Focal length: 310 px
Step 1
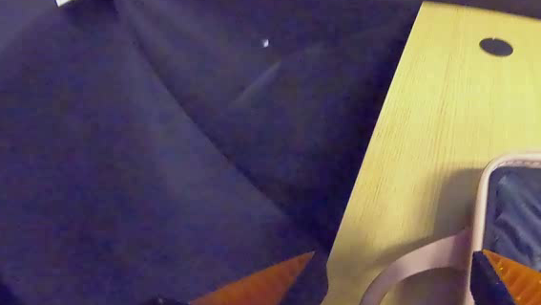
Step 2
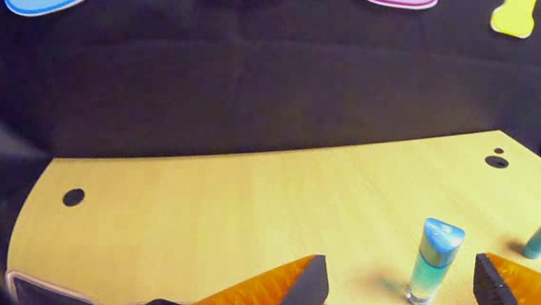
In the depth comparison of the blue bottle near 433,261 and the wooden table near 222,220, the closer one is the blue bottle.
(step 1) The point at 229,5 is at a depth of 38.1cm.
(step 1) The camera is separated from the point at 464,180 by 24.9cm.
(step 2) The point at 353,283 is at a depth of 33.4cm.
